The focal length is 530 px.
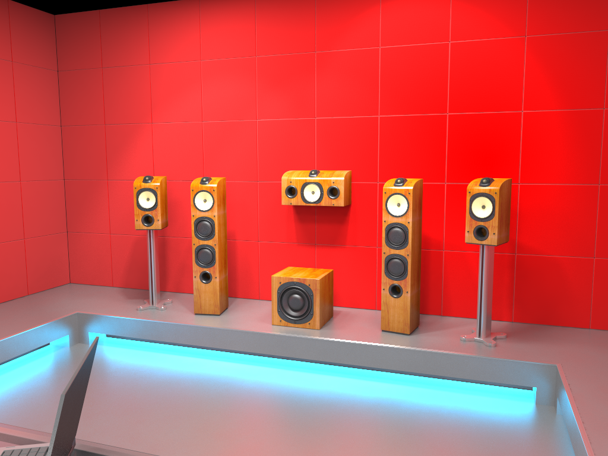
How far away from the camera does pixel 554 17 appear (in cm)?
350

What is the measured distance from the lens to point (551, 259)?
3.68 meters

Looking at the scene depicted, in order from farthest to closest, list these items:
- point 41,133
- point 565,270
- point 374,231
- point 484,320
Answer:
point 41,133, point 374,231, point 565,270, point 484,320

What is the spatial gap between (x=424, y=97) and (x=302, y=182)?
1.09m

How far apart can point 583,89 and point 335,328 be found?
7.59 feet

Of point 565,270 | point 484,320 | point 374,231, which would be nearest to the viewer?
point 484,320

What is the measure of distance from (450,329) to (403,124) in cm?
152

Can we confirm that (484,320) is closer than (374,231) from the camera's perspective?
Yes

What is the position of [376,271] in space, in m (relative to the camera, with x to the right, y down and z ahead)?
(0.56, 0.34, 4.10)

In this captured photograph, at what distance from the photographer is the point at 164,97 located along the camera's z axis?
14.9 feet

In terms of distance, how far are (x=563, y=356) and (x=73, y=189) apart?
4.29m

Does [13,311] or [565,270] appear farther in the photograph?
[13,311]

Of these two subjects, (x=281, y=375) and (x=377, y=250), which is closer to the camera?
(x=281, y=375)

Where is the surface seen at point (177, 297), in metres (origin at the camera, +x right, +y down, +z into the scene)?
(-1.10, 0.60, 4.57)

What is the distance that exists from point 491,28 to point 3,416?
3.90 meters

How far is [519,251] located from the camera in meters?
3.75

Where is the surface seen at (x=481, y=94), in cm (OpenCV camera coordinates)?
(125, -94, 371)

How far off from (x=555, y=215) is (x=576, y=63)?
3.35ft

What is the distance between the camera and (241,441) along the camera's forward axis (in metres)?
2.67

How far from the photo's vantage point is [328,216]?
4.18m

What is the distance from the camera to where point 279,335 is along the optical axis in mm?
3562

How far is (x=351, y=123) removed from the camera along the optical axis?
403cm

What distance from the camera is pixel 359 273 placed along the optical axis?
415 centimetres
